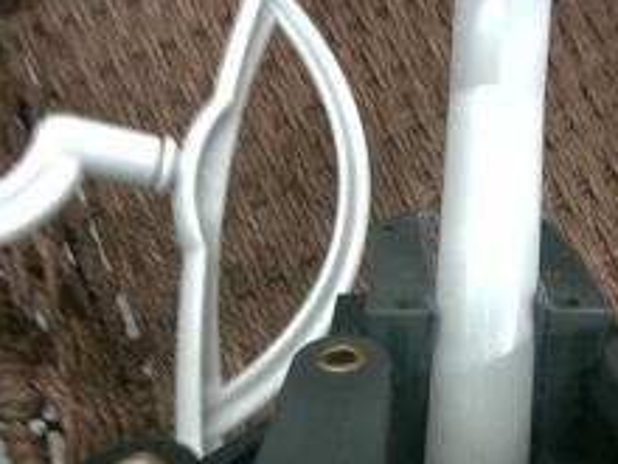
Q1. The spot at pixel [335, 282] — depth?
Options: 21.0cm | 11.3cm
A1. 21.0cm

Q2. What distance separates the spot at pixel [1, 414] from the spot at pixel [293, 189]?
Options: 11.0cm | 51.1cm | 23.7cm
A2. 11.0cm

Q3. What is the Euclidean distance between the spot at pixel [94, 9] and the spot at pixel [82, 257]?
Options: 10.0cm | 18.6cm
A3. 10.0cm

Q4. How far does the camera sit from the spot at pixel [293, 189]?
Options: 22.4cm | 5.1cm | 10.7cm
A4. 22.4cm

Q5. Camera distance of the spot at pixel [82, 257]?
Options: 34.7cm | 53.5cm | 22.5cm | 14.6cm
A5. 22.5cm

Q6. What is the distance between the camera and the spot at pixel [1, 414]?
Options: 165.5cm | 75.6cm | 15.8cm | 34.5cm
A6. 15.8cm

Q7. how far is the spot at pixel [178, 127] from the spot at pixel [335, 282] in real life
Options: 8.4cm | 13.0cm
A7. 8.4cm

